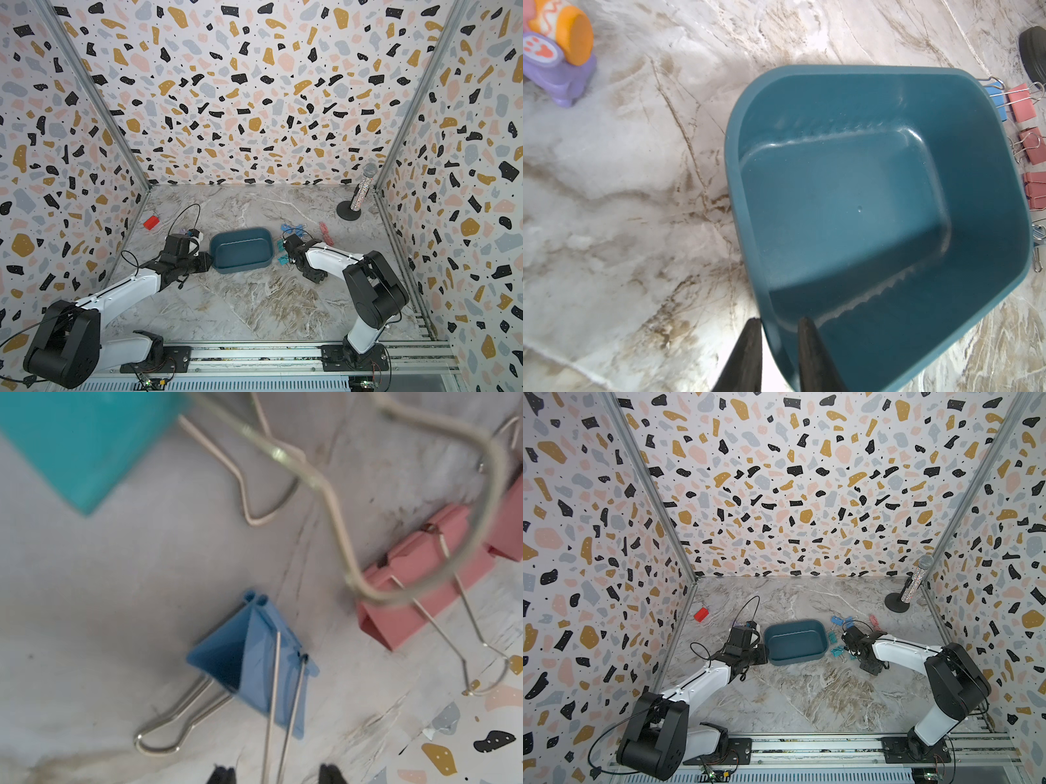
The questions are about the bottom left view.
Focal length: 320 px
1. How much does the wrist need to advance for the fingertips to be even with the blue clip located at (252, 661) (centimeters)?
About 0.8 centimeters
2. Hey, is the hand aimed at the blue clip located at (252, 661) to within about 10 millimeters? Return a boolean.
False
